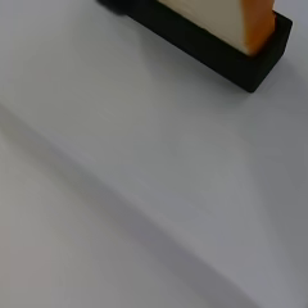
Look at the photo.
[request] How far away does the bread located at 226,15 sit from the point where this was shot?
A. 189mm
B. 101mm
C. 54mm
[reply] A.
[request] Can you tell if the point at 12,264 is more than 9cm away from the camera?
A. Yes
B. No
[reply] A.
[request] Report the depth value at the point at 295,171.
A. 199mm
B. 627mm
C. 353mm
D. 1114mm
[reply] A.
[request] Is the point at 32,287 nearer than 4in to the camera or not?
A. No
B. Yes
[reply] A.
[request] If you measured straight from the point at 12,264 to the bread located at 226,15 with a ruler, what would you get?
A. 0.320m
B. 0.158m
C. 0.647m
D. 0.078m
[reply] B.
